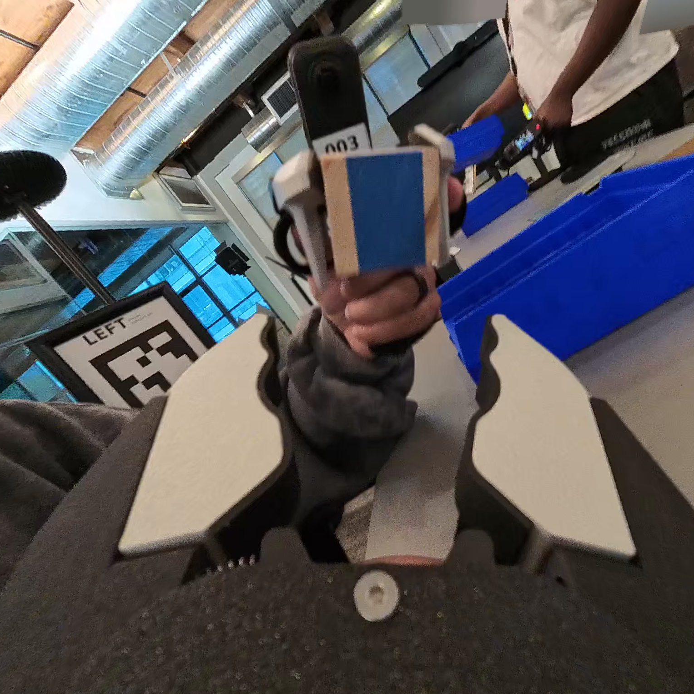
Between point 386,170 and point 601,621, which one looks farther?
point 386,170

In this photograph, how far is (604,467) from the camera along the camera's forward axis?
0.07 metres

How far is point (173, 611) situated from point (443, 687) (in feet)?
0.11

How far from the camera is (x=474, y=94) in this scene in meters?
3.30

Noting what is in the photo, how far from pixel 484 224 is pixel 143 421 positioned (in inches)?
61.78

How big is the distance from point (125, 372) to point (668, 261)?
80.1 cm

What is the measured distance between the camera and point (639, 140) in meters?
0.96

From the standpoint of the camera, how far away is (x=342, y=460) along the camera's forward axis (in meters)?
0.42

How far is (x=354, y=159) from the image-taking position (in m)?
0.12

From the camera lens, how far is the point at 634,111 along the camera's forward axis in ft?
3.09

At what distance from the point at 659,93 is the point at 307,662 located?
1431 millimetres

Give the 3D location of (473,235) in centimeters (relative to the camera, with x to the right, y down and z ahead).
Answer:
(51.8, -45.1, 141.8)

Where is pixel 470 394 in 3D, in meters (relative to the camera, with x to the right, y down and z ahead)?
(0.155, 0.057, 0.434)

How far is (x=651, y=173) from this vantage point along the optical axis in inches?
15.04

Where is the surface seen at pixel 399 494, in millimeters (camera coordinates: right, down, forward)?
(56, 146, 365)

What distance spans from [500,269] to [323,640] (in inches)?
21.70

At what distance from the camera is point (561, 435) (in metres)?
0.07

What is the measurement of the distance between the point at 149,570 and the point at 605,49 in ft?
4.19

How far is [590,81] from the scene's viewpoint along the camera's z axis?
0.95m

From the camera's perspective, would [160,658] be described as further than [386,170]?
No
